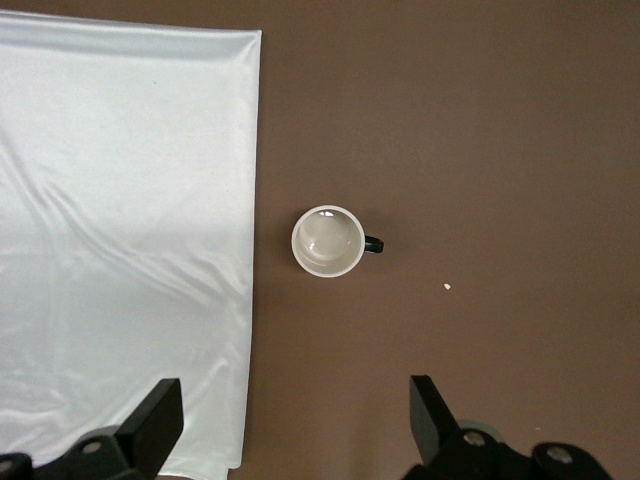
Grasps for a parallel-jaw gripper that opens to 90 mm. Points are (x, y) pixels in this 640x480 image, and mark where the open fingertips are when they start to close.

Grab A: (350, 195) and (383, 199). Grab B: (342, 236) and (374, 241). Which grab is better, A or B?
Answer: B

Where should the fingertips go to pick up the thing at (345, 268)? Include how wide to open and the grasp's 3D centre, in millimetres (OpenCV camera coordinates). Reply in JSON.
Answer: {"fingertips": [[338, 244], [342, 286]], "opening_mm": 59, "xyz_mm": [25, 33, 529]}

